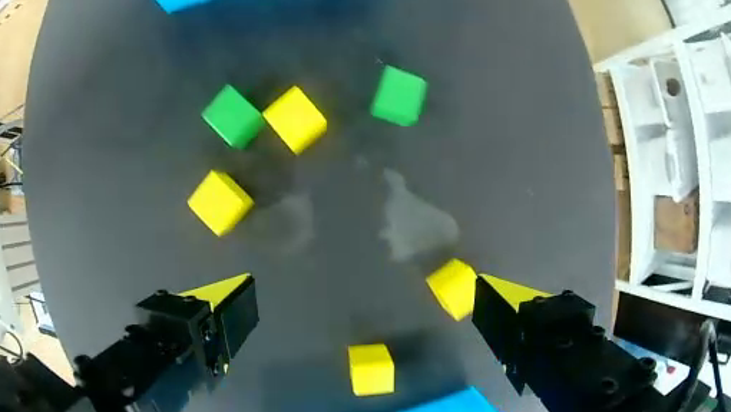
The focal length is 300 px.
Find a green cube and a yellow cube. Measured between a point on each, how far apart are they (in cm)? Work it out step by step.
Green cube: pixel (400, 94), depth ≈ 20.1 cm
Yellow cube: pixel (218, 201), depth ≈ 17.7 cm
Offset across the image ≈ 13.9 cm
Depth offset = 20.1 − 17.7 = 2.4 cm
Straight-line distance = √(offset across the image² + depth offset²) = √(13.9² + 2.4²) = 14.1 cm
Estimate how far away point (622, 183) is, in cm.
109.7
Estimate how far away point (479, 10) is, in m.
0.243
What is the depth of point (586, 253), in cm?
24.7
